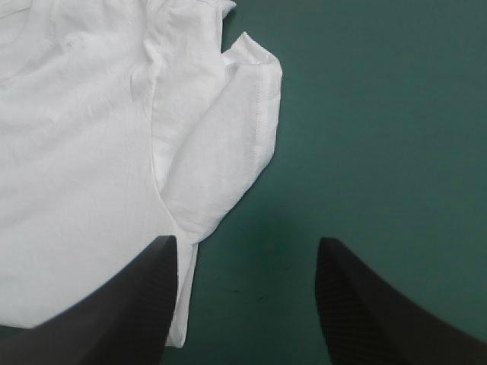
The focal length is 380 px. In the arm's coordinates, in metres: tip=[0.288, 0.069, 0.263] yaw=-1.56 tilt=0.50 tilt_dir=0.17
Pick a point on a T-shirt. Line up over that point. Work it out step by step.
T-shirt: pixel (138, 131)
Spot straight below the gripper: (261, 235)
Offset right in the picture ≈ -0.103 m
Offset up in the picture ≈ 0.082 m
Picture right, in the arm's axes = (cos(yaw), sin(yaw)) = (cos(-1.56), sin(-1.56)) = (0.011, -1.000)
Picture up, in the arm's axes = (-sin(yaw), cos(yaw)) = (1.000, 0.011)
Move = offset right * picture right + offset up * picture up = -0.103 * (0.011, -1.000) + 0.082 * (1.000, 0.011) = (0.081, 0.104) m
Goal = tip + move = (0.288, 0.069) + (0.081, 0.104) = (0.369, 0.173) m
Length of the move = sqrt(0.081^2 + 0.104^2) = 0.132 m
Lined up before moving (within 0.02 m)? 0.132 >= 0.02, so no
